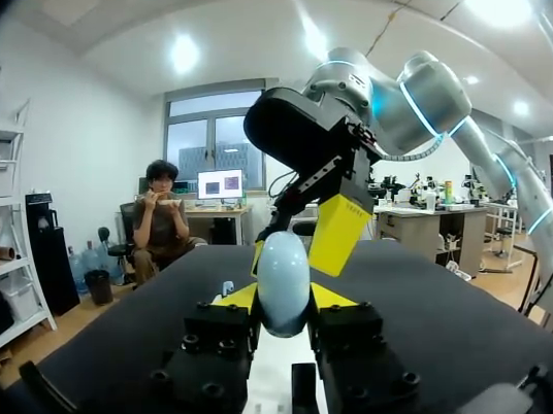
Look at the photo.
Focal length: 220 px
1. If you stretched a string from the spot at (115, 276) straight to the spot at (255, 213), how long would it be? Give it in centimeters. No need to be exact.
Around 187 cm, point to point.
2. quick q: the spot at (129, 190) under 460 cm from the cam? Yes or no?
yes
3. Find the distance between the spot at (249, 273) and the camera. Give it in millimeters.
It's about 471 mm away.
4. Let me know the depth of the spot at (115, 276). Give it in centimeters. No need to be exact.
Around 173 cm.
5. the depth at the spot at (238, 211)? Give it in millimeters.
2089 mm.
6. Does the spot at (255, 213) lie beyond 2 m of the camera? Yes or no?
yes
